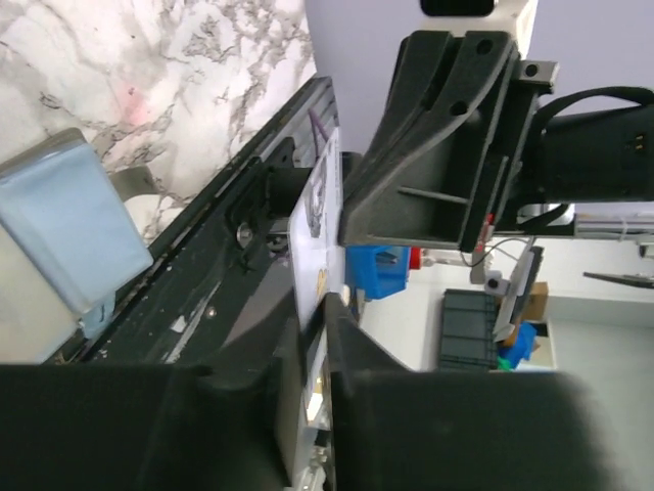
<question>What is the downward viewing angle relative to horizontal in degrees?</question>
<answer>Roughly 19 deg.</answer>
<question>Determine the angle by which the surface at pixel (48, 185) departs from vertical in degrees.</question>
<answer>Roughly 70 deg.</answer>
